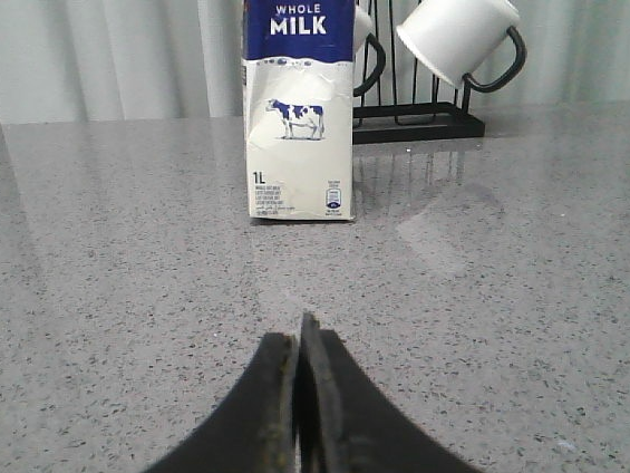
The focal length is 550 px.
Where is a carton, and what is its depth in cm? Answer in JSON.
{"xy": [297, 41], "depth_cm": 34.6}
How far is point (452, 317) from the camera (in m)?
0.277
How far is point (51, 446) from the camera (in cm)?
21.0
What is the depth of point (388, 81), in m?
0.736
